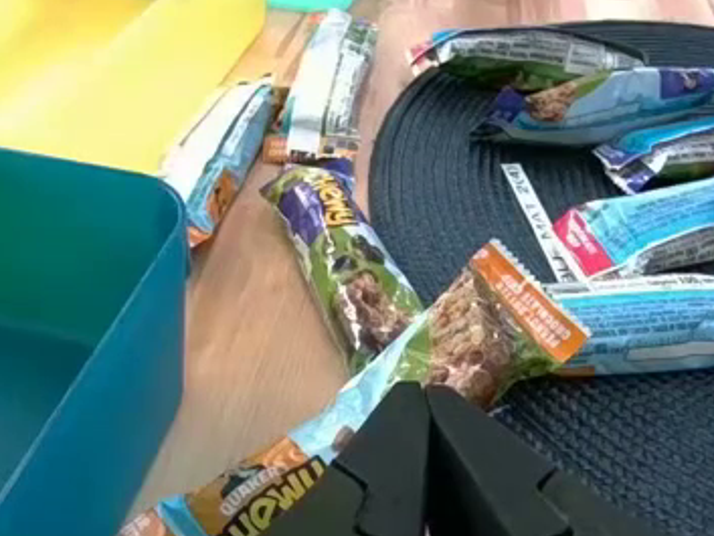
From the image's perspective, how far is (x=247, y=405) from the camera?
201 mm

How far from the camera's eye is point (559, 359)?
0.621 feet

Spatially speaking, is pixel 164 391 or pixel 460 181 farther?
pixel 460 181

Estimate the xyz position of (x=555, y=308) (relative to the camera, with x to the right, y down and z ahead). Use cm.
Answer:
(6.0, 1.2, 19.5)

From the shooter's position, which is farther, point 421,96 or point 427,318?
point 421,96

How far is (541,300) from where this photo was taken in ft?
0.65

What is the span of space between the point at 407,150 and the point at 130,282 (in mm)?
156

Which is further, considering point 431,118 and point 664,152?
point 431,118

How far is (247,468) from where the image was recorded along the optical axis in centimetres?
17.0

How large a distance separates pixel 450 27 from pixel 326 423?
0.31 m

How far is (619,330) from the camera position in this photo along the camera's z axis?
20.7 centimetres

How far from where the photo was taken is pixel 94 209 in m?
0.18

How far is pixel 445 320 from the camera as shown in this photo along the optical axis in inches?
7.75

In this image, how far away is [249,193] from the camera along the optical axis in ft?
0.92

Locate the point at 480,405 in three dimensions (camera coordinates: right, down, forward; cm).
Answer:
(3.6, 4.0, 18.9)

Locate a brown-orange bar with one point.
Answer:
(389, 373)

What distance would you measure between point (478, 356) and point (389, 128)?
0.533 ft

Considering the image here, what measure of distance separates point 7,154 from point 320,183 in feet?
0.36
